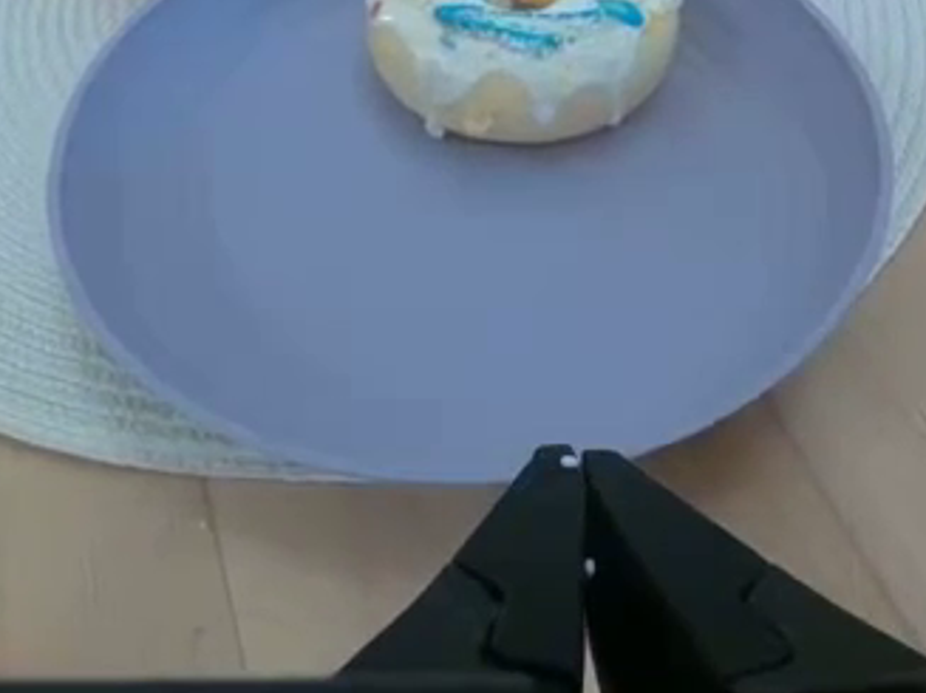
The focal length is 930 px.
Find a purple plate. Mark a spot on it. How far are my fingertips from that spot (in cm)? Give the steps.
Where the fingertips would meet: pixel (578, 483), depth ≈ 10.9 cm
Purple plate: pixel (409, 304), depth ≈ 21.1 cm
Ahead = object depth - fingertip depth = 21.1 - 10.9 = 10.2 cm
Right of the fingertips ≈ -2.9 cm
Down from the fingertips ≈ -2.4 cm
Distance = sqrt(ahead^2 + right^2 + down^2) = sqrt(10.2^2 + (-2.9)^2 + (-2.4)^2) = 10.9 cm
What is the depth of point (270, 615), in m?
0.176
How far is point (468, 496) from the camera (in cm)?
19.0
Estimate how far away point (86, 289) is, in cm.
19.0
